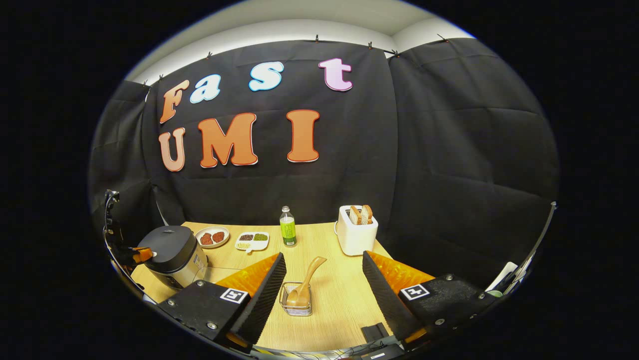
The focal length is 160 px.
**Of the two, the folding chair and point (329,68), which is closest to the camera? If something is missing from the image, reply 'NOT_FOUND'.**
NOT_FOUND

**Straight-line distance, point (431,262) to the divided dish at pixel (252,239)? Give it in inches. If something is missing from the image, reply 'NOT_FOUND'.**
38 inches

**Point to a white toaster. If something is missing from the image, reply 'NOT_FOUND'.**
(355,232)

